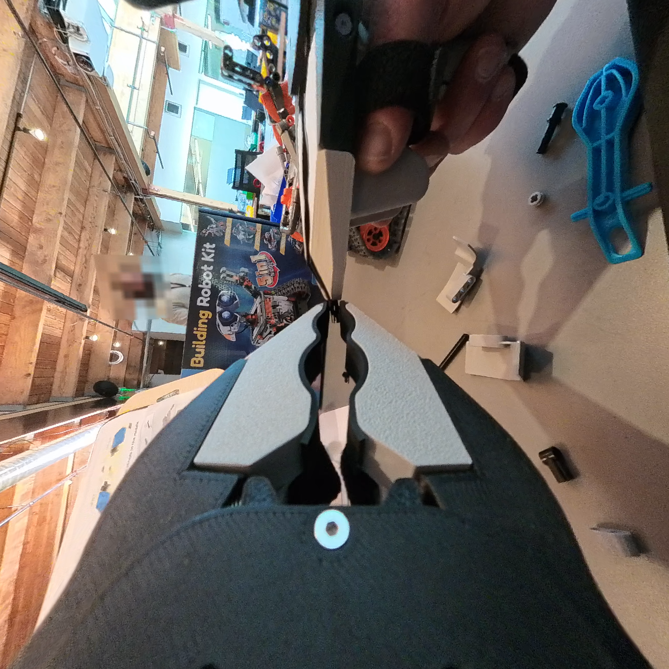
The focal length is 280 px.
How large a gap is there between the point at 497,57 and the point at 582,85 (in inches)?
2.85

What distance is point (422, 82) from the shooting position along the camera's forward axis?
0.350ft

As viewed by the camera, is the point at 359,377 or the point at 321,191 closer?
the point at 359,377

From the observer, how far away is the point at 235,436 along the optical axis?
0.228 ft

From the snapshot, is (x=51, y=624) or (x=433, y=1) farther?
(x=433, y=1)

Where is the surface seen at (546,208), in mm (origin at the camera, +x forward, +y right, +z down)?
(167, 126, -75)

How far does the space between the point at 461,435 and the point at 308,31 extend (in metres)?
0.16

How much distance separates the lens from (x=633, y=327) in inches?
4.96

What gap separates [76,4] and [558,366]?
5.13 metres

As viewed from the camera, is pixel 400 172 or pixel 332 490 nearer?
pixel 400 172

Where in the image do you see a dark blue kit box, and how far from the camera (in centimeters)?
(232, 299), 45.6 centimeters

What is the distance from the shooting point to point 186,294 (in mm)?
1805

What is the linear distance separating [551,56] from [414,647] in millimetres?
280

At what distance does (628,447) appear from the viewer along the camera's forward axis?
124mm

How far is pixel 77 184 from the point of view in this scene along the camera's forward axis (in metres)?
4.50

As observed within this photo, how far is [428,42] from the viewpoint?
106 mm

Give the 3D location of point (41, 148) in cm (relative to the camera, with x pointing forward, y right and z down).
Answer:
(375.9, -392.2, -249.4)

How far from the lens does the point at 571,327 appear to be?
0.15 metres
